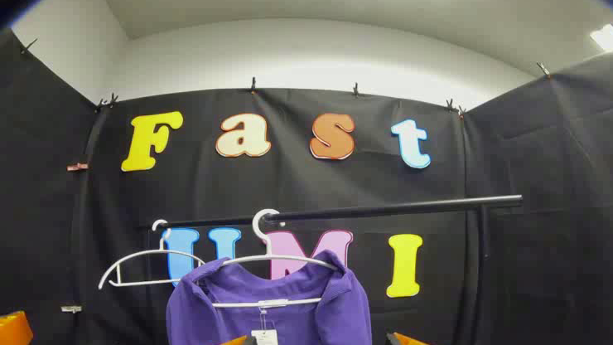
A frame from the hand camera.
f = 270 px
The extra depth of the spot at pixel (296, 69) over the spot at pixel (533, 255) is 767mm.
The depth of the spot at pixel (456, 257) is 1032mm.
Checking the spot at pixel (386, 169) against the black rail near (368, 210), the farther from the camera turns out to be the spot at pixel (386, 169).
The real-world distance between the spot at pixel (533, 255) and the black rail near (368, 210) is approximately 930mm.
